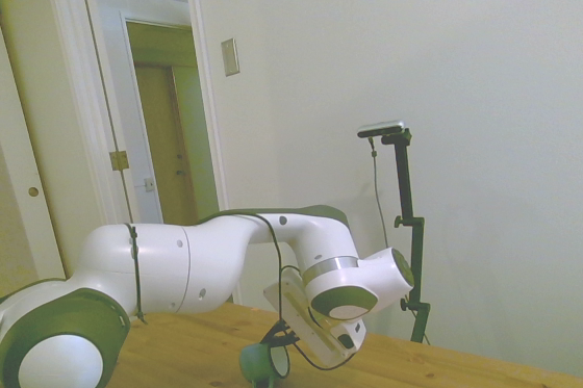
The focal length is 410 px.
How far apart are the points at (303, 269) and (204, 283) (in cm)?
21.6
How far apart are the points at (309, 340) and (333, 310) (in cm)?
19.9
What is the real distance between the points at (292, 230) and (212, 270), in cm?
20.0
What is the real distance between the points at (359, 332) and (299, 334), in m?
0.114
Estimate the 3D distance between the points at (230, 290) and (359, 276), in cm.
21.3
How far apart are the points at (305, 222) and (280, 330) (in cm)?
27.5
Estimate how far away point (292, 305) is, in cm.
76.0
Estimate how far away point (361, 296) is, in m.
0.586
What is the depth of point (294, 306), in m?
0.758
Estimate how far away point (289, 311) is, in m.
0.768
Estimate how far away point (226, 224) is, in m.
0.517
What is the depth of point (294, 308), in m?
0.760
